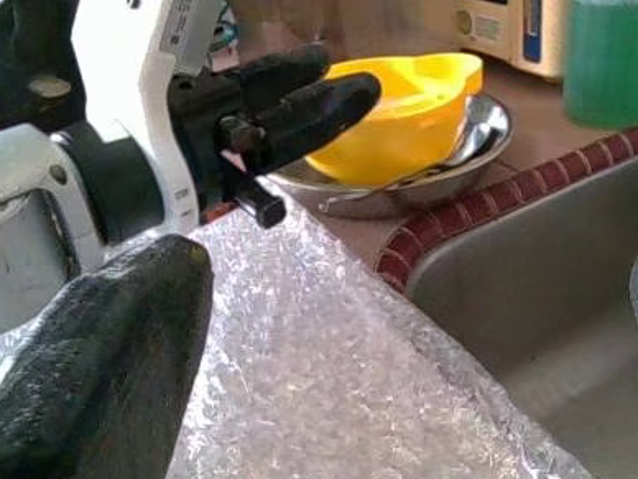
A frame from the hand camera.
**Question:** what's the gap in depth from pixel (78, 226) to the shallow metal dish seen at (484, 135)
Measure in centimetres.
**Answer:** 15 cm.

**Question:** What's the as-the-crow-flies distance from pixel (612, 427) to the shallow metal dish seen at (484, 135), in centimetres?
**Answer:** 20 cm.

**Question:** Could you estimate how far pixel (479, 451) is from the camera, in centimetres?
**Answer:** 21 cm.

**Question:** Who's farther from the camera here, pixel (592, 231) or pixel (2, 65)?
**Answer:** Pixel (2, 65).

**Question:** Would you say pixel (612, 427) or pixel (586, 474) is farther from the camera?
**Answer:** Pixel (612, 427).

